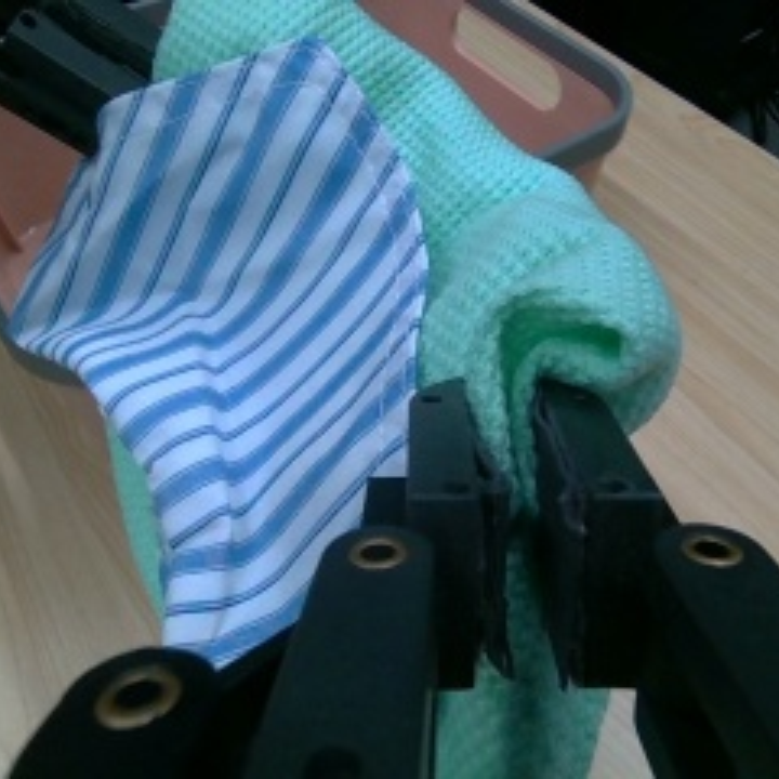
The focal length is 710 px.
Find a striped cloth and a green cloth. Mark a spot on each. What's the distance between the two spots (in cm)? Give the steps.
Striped cloth: pixel (225, 290), depth ~ 15.5 cm
Green cloth: pixel (550, 306), depth ~ 9.6 cm
Gap in the image plane ~ 6.3 cm
Depth gap = 15.5 - 9.6 = 5.9 cm
Total distance = sqrt(gap in the image plane**2 + depth gap**2) = sqrt(6.3**2 + 5.9**2) = 8.6 cm
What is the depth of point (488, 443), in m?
0.094
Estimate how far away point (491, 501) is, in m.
0.081
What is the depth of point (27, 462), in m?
0.286
